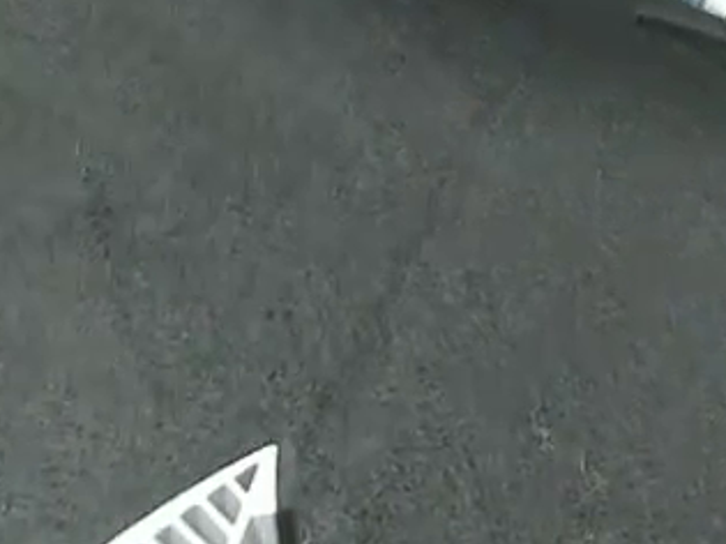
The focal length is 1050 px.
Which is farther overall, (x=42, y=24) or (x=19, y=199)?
(x=42, y=24)

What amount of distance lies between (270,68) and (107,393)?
10.9 cm

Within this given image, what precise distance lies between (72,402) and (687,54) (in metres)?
0.228

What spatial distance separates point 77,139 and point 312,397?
81mm

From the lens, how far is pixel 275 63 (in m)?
0.272

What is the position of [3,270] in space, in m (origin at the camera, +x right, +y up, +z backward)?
(-0.071, 0.000, -0.206)

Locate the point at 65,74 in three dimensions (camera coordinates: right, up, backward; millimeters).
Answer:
(-69, 46, -246)

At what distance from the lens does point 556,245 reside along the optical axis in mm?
258

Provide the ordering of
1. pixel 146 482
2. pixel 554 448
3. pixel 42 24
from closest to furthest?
1. pixel 146 482
2. pixel 554 448
3. pixel 42 24

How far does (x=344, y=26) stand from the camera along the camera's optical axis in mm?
290

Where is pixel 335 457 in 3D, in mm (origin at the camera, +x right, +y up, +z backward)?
(-5, -36, -200)

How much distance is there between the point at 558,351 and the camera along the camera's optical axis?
0.235 metres

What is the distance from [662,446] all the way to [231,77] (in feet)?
0.444

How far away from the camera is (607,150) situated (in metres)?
0.288

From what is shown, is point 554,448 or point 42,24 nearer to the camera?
point 554,448

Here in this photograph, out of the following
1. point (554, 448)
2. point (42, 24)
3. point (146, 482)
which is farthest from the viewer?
point (42, 24)

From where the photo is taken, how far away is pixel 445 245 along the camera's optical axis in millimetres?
246

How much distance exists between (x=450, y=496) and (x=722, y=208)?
13.1cm

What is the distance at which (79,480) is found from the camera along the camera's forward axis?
0.597 feet

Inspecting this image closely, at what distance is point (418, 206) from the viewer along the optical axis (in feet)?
0.827

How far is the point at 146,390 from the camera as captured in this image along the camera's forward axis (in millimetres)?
198

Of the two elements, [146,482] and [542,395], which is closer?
[146,482]

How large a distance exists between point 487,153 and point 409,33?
0.157ft
